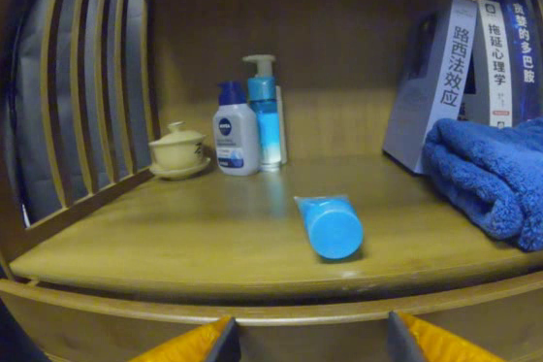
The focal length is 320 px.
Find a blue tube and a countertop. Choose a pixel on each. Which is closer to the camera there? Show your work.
Blue tube: at (330, 226), depth ≈ 17.2 cm
Countertop: at (194, 238), depth ≈ 21.9 cm
Comparison: 17.2 < 21.9
Answer: blue tube
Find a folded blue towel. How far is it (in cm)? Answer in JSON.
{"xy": [538, 180], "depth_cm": 15.1}
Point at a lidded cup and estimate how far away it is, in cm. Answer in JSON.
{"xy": [177, 150], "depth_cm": 38.3}
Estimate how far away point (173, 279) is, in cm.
16.5
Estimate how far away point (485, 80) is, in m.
0.297
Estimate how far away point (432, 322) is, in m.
0.141
